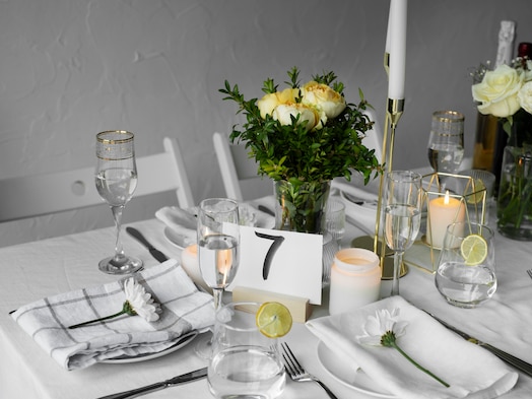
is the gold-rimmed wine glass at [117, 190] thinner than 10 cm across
yes
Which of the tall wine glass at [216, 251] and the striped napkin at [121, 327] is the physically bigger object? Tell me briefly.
The striped napkin, I'd say.
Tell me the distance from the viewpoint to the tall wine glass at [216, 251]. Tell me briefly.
145 cm, roughly.
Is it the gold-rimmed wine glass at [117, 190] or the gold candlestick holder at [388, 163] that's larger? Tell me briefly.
The gold candlestick holder, by longest dimension.
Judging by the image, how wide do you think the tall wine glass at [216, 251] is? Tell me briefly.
Just about 5 cm.
